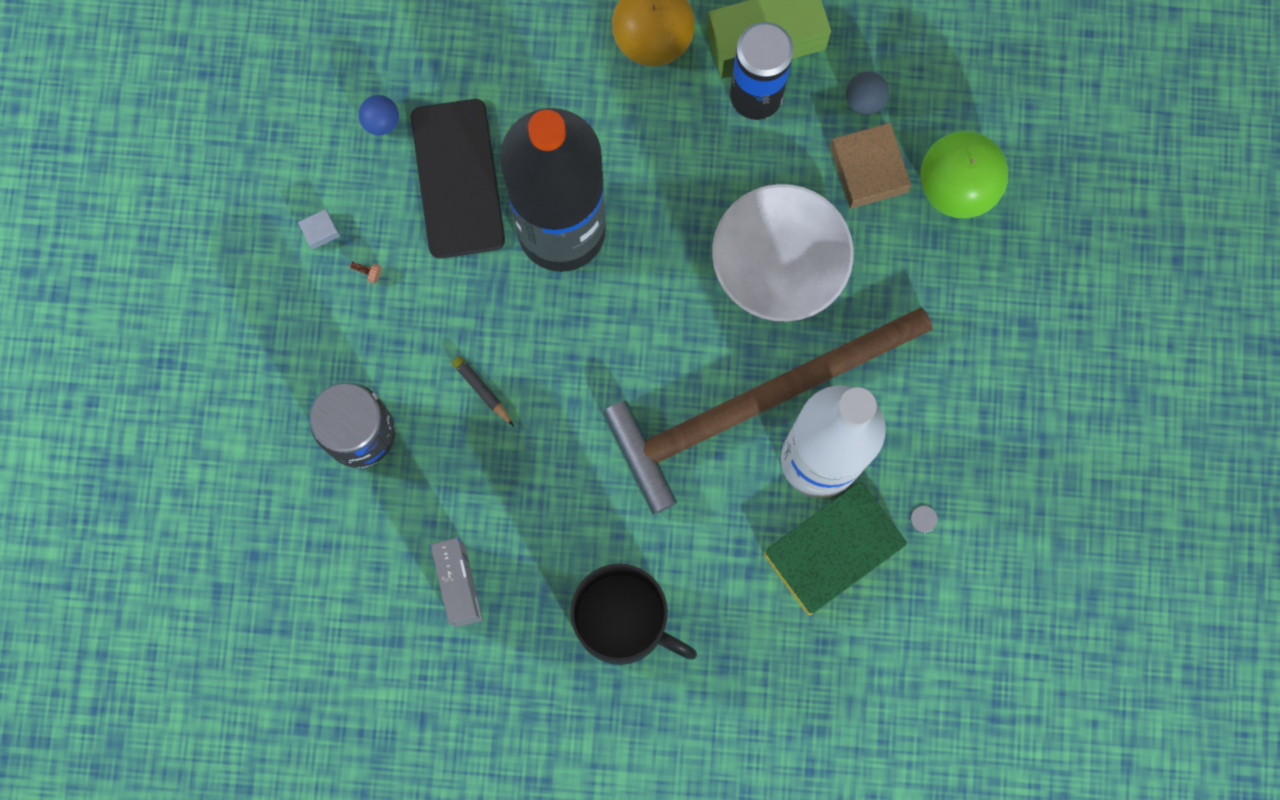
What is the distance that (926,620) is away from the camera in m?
1.726

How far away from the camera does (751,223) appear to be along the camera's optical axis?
178.4cm

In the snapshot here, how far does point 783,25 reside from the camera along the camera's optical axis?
5.827 ft

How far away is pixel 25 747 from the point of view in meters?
1.702

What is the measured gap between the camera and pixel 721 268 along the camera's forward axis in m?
1.761

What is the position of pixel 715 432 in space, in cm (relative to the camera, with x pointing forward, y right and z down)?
(173.7, 7.2, 3.1)

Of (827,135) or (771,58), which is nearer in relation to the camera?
(771,58)

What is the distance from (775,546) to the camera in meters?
1.710

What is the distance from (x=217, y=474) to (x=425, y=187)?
346 millimetres

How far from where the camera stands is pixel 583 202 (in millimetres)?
1580

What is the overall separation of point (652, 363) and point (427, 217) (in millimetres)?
265

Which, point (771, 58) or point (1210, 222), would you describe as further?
point (1210, 222)

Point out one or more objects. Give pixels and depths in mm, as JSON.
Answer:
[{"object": "can", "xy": [761, 70], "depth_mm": 1681}, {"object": "box", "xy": [870, 165], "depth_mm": 1777}]

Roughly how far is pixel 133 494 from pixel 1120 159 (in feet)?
3.362

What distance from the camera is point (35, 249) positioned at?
178.7cm

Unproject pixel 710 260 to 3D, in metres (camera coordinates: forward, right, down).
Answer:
(1.787, 0.070, -0.138)

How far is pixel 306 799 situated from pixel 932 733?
591mm
